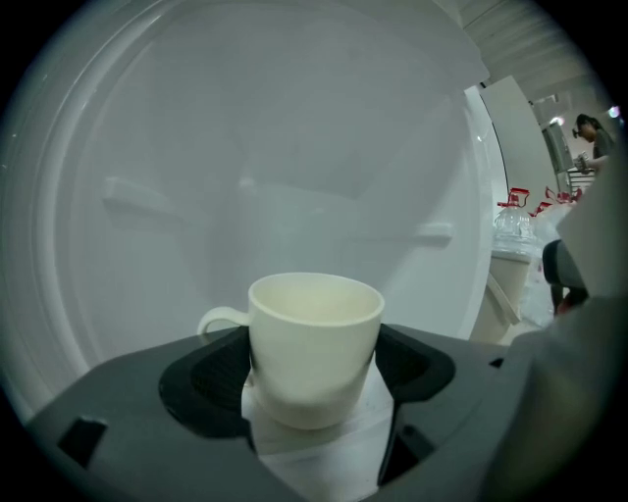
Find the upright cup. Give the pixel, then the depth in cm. (315,333), 6.3 cm
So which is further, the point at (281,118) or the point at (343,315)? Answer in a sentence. For the point at (281,118) versus the point at (343,315), the deeper object is the point at (281,118).
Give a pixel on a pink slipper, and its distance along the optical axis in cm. I don't see any pink slipper in this image.
